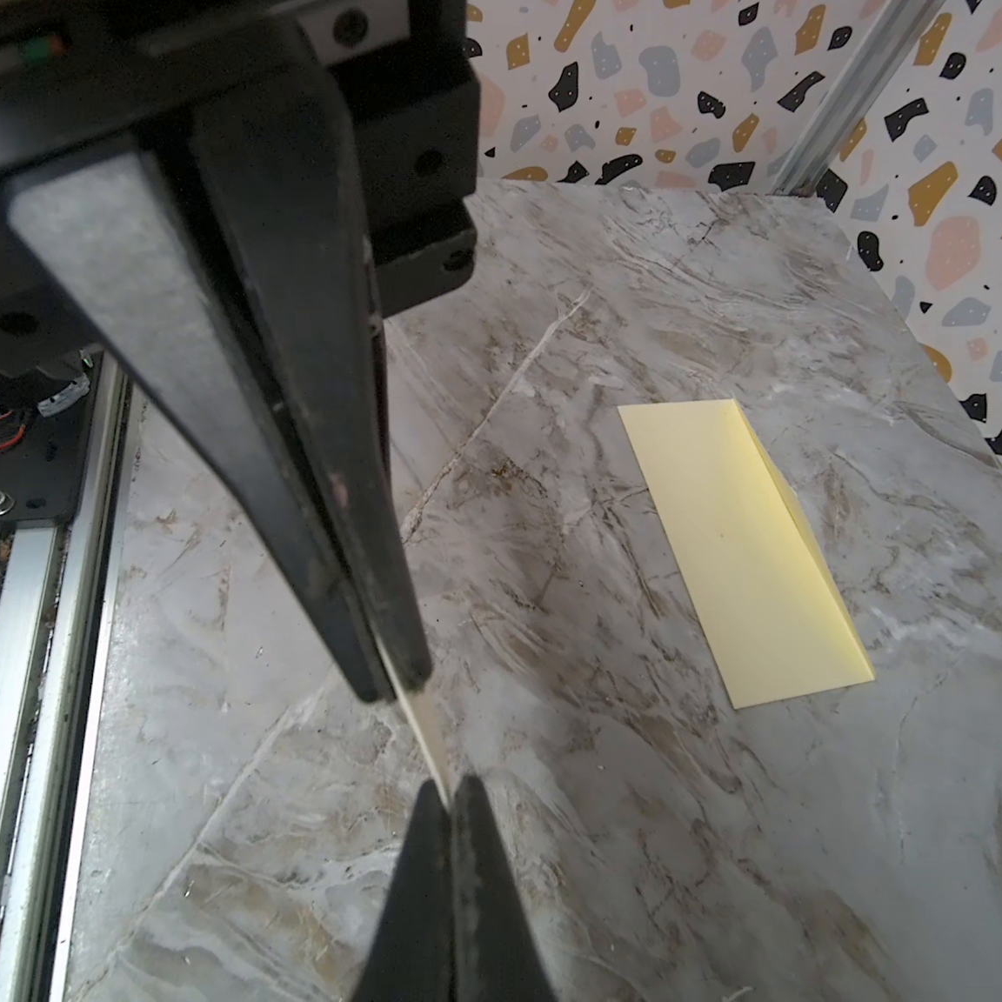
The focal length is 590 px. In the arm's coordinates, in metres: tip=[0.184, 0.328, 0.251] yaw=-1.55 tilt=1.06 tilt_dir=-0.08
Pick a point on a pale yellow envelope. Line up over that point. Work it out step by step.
Pale yellow envelope: at (780, 630)
Where the gripper would land: (363, 864)
Error right in the picture ≈ 0.269 m
Error up in the picture ≈ 0.124 m
Picture right, in the arm's axes = (cos(yaw), sin(yaw)) = (cos(-1.55), sin(-1.55)) = (0.021, -1.000)
Picture up, in the arm's axes = (-sin(yaw), cos(yaw)) = (1.000, 0.021)
Move = error right × picture right + error up × picture up = 0.269 × (0.021, -1.000) + 0.124 × (1.000, 0.021) = (0.130, -0.266) m
Goal = tip + move = (0.184, 0.328) + (0.130, -0.266) = (0.314, 0.062) m
Length of the move = √(0.130² + (-0.266)²) = 0.296 m
Lined up to begin with (within 0.02 m)? 0.296 ≥ 0.02, so no
